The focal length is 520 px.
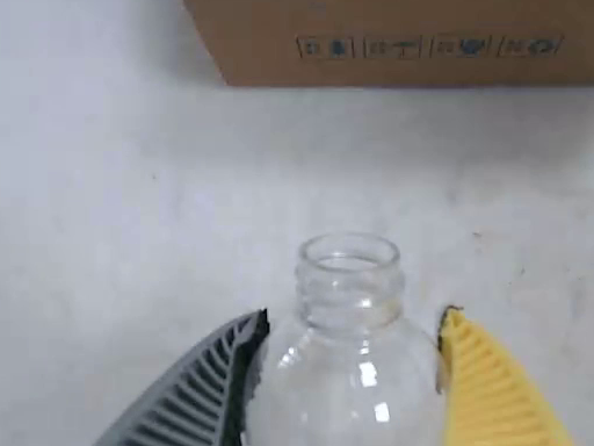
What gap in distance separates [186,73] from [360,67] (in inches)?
2.84

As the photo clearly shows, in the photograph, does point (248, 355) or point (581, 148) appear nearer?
point (248, 355)

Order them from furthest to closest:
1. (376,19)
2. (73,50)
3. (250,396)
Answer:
(73,50) > (376,19) > (250,396)

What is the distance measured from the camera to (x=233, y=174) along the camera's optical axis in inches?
7.65

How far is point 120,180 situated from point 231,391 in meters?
0.124

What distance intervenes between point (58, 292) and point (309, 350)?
0.119 meters

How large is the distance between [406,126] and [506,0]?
0.054m

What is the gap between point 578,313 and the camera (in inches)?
6.22

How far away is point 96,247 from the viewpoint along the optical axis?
19.5 cm

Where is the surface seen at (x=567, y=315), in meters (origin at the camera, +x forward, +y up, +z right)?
(0.158, -0.029, 0.084)

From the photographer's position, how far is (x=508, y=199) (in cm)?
17.3

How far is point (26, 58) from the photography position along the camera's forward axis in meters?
0.231

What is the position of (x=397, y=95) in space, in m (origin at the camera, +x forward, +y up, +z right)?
(0.193, 0.047, 0.037)

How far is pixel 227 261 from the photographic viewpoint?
0.604ft

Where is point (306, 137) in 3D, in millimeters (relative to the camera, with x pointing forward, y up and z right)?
(194, 31, 4)

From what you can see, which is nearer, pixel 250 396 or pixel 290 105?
pixel 250 396

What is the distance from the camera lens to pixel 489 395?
97 millimetres

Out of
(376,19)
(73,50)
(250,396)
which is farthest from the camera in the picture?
(73,50)

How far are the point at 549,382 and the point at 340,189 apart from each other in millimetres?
91

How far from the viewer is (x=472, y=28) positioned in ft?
0.515

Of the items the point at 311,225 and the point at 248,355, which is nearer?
the point at 248,355

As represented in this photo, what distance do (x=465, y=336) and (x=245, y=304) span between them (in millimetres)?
83

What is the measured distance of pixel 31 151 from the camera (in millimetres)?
214
